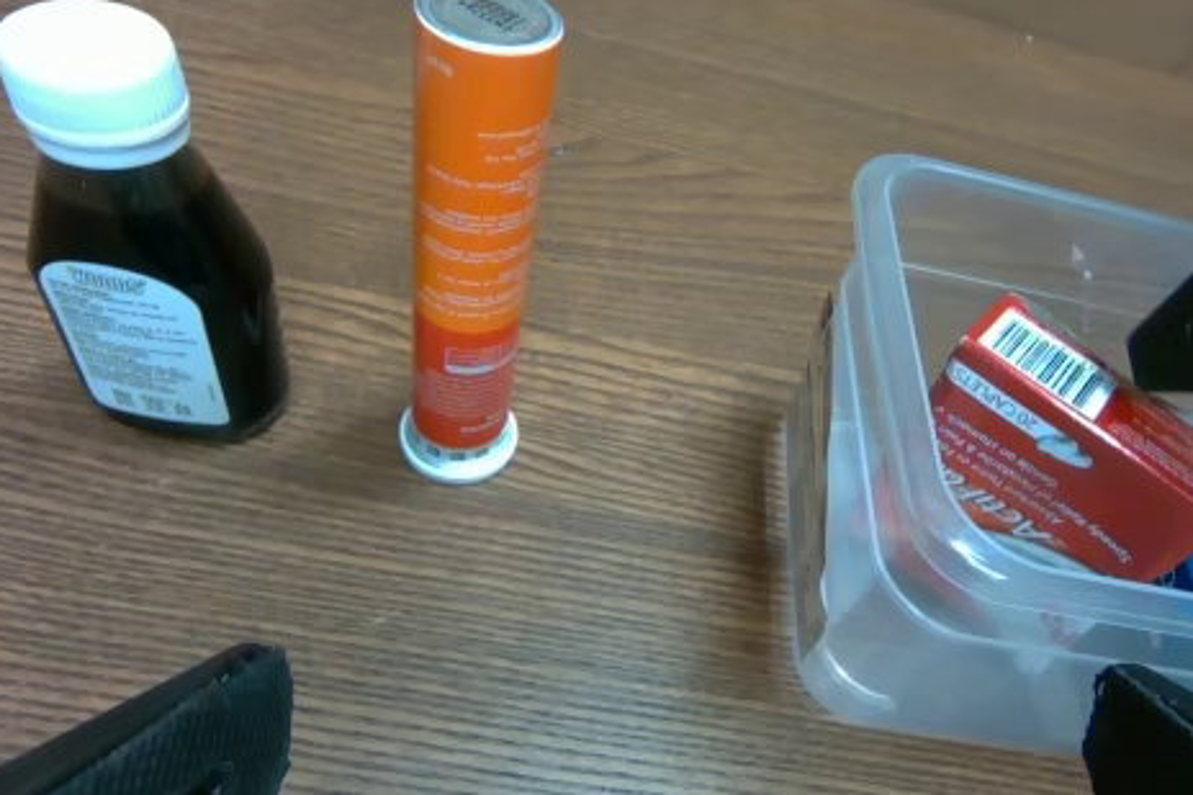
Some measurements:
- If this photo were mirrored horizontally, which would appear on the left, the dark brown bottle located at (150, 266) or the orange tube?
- The orange tube
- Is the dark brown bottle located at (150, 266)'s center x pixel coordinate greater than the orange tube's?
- No
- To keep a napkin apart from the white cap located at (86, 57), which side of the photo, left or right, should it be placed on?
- Right
